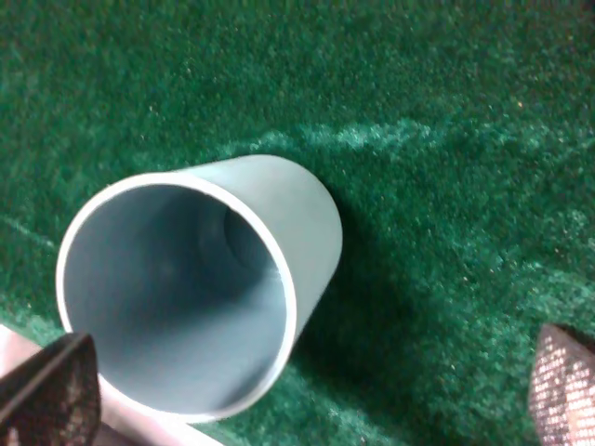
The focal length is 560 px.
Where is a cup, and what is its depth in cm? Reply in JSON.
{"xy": [187, 298], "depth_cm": 22.8}
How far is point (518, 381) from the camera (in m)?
0.246
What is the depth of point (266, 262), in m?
0.261
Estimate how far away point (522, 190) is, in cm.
22.9
